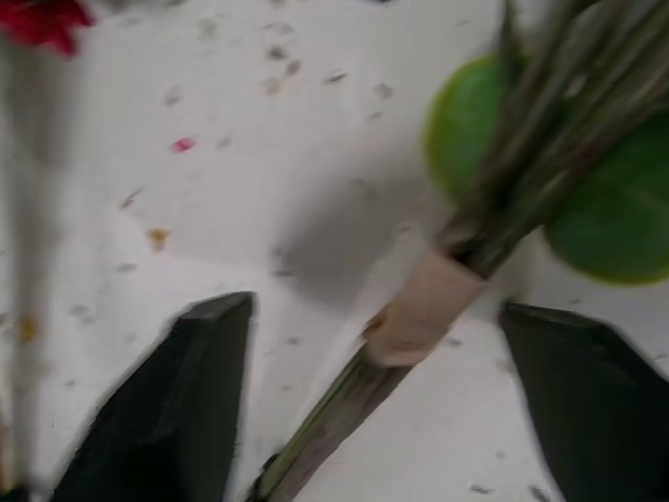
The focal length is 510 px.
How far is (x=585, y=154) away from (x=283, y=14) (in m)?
0.064

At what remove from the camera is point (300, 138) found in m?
0.111

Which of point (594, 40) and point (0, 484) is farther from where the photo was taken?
point (0, 484)

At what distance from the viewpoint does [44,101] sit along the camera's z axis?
118 mm

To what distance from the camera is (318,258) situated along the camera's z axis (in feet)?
0.389

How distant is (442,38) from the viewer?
0.320 ft

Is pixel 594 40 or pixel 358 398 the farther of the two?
pixel 358 398

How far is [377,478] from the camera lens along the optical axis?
0.428 feet

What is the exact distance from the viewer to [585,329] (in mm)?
82

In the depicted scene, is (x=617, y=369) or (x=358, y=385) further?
(x=358, y=385)

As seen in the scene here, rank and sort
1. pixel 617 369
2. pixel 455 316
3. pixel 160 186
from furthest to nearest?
pixel 160 186
pixel 455 316
pixel 617 369

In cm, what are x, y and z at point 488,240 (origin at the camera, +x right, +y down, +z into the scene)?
(2.7, -0.2, 9.0)

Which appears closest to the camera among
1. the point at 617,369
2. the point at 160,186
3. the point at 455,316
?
the point at 617,369

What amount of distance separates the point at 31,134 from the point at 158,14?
0.044 metres

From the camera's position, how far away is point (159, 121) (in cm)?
11.5

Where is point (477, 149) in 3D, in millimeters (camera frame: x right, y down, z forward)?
(27, -19, 95)

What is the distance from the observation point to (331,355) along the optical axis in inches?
4.92

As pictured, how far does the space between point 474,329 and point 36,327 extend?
118 mm

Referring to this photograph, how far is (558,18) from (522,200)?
29mm

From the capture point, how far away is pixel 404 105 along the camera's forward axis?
0.104m

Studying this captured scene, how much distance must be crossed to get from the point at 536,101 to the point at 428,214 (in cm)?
3.5

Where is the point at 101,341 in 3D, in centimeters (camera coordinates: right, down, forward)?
(-6.4, 2.5, 13.9)

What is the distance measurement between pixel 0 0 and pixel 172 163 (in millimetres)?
43
